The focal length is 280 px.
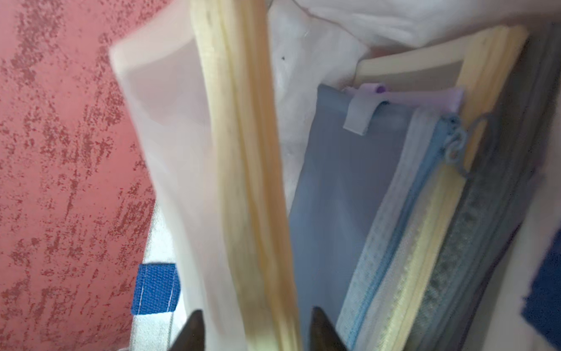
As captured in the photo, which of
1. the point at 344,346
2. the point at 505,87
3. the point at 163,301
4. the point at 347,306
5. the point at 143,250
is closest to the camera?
the point at 344,346

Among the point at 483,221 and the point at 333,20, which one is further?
the point at 333,20

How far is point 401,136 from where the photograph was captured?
0.393 feet

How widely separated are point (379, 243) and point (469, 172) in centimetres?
4.2

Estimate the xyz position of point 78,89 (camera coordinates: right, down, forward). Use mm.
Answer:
(-160, -63, 206)

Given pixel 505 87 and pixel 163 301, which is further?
pixel 163 301

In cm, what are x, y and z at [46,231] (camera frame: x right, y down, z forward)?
(-26.5, 5.9, 29.6)

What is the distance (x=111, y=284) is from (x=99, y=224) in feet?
0.559

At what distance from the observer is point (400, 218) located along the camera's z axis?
0.395ft

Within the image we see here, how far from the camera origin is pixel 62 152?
0.779ft

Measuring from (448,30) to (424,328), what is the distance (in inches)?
4.89

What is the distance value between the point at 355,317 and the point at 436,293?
0.036 m

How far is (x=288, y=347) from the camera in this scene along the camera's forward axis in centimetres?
9.0

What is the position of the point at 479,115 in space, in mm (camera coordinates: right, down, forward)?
(72, -21, 111)

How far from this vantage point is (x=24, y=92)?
190 millimetres

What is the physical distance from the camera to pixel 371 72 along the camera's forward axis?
18.4 centimetres

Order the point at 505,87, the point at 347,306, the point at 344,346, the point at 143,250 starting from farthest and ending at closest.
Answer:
1. the point at 143,250
2. the point at 347,306
3. the point at 505,87
4. the point at 344,346

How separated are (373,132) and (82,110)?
22.7 cm

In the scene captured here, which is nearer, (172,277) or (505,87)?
(505,87)

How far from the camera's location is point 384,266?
12.7 cm

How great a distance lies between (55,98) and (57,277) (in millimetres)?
284

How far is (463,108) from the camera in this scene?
0.366 ft

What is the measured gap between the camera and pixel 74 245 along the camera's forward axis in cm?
33.4
